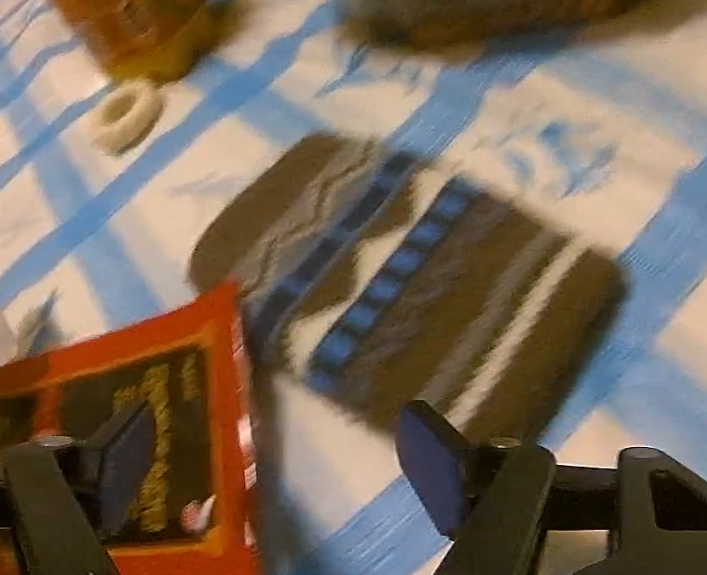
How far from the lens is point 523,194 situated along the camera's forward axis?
23.4 cm

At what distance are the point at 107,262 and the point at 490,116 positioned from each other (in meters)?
0.193

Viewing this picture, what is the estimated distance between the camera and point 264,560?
192mm

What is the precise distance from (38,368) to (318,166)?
153 millimetres

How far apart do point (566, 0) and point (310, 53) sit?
142mm

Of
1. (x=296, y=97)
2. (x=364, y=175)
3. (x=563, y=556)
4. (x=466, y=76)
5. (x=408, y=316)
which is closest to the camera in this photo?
(x=563, y=556)

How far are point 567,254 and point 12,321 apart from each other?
0.882 ft

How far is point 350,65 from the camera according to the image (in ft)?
1.024

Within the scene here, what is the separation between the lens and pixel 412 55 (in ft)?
0.975

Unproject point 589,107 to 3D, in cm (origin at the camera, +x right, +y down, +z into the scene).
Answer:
(10.0, -7.3, 24.5)

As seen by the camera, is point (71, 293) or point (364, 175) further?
point (71, 293)

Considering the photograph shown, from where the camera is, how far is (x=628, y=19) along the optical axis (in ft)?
0.865

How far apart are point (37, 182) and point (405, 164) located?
25.3 centimetres

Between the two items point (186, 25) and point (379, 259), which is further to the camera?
point (186, 25)

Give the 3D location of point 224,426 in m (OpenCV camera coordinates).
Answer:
(-0.043, 0.047, 0.208)

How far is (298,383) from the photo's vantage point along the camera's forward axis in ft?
0.737

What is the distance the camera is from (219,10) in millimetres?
403

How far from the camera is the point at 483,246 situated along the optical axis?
0.679ft

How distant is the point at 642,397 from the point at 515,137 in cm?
11.9

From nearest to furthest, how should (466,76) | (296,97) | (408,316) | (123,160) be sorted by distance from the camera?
(408,316), (466,76), (296,97), (123,160)

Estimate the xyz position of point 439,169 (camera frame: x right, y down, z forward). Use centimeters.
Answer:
(3.2, -4.3, 23.2)

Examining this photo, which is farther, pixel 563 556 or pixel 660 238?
pixel 660 238

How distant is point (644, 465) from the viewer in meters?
0.086
